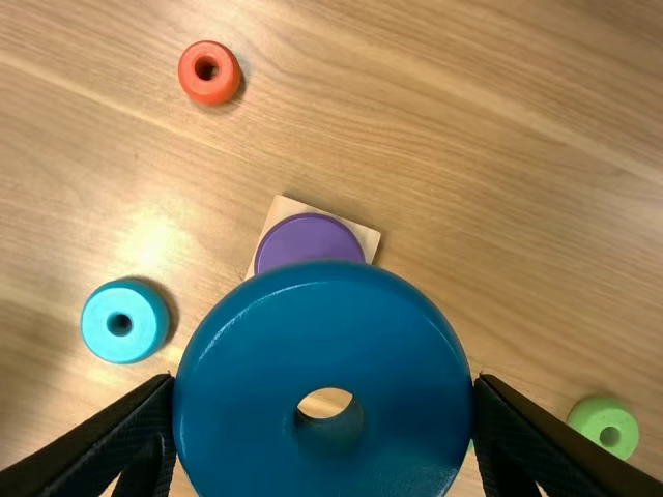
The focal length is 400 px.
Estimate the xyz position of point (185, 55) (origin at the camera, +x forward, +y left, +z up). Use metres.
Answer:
(0.280, 0.098, 0.137)

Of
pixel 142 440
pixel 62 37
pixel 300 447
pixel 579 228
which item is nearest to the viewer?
pixel 142 440

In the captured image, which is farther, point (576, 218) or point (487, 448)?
point (576, 218)

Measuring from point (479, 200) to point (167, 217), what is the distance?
9.60 inches

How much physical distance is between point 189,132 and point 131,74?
0.197 feet

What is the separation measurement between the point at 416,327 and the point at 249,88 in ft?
0.889

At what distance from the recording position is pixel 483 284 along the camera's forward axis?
0.324 metres

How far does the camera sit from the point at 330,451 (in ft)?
0.285

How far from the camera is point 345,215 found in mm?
314

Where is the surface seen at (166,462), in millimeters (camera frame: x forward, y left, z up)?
(71, 28, -38)

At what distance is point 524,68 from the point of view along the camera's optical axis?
1.023ft

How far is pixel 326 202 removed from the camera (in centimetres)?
31.3

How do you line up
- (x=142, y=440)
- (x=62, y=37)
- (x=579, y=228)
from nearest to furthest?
(x=142, y=440) → (x=62, y=37) → (x=579, y=228)

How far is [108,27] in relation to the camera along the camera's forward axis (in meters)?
0.294

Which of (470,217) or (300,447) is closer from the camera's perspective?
(300,447)

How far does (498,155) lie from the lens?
0.316 meters

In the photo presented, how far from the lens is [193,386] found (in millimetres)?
82

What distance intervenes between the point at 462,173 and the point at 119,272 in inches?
10.95

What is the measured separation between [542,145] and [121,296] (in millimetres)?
343

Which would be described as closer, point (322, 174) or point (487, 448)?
point (487, 448)

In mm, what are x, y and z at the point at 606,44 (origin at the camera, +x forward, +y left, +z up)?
(313, -222, 163)

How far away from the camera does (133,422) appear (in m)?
0.068

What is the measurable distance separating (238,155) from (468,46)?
0.645ft
